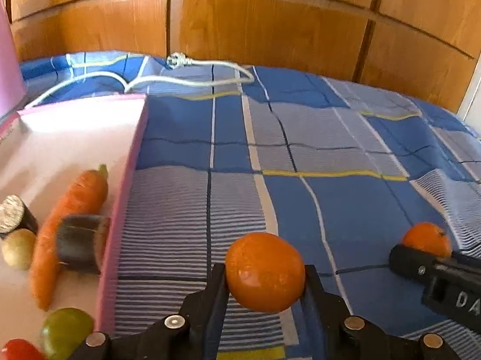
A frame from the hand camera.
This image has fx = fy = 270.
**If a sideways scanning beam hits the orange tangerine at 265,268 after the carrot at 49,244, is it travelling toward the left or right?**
right

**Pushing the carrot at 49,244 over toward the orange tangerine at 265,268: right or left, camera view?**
right

